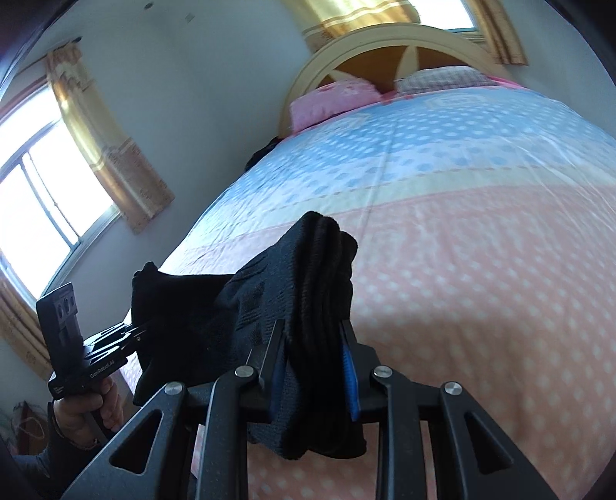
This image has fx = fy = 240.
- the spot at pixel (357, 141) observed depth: 66.0 centimetres
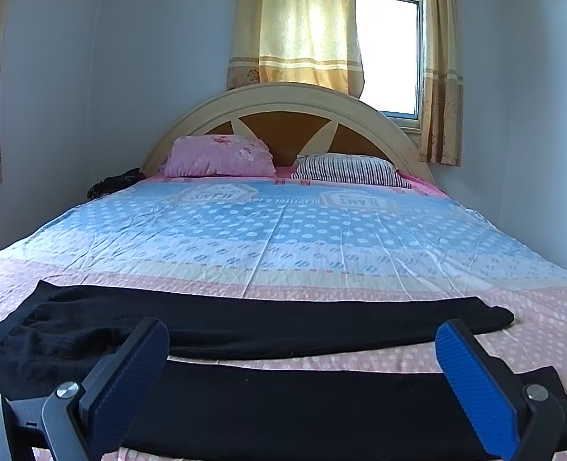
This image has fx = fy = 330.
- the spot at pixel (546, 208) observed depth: 144.7 centimetres
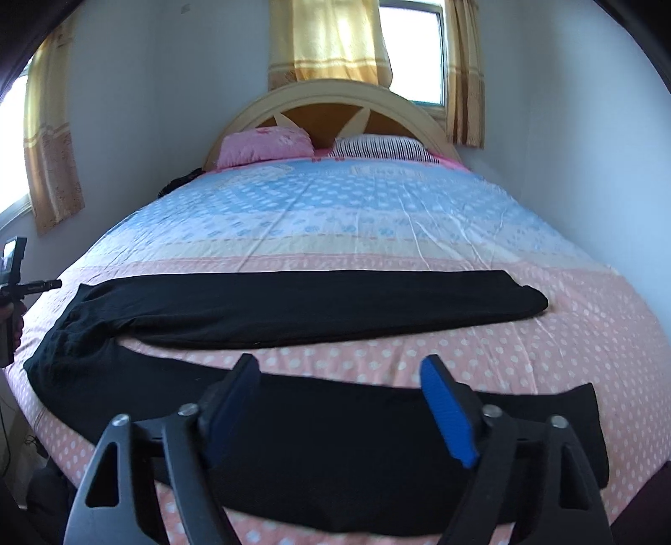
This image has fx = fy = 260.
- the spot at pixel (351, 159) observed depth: 119.4 centimetres
